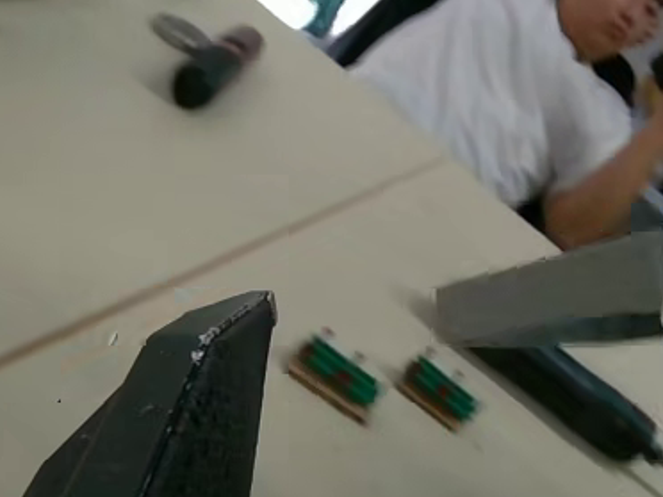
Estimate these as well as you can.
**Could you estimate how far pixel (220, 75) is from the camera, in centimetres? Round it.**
53 centimetres

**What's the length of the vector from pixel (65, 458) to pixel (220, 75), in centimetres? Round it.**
49 centimetres

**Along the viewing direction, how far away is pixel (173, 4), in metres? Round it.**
0.67 metres

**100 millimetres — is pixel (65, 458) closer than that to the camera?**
Yep

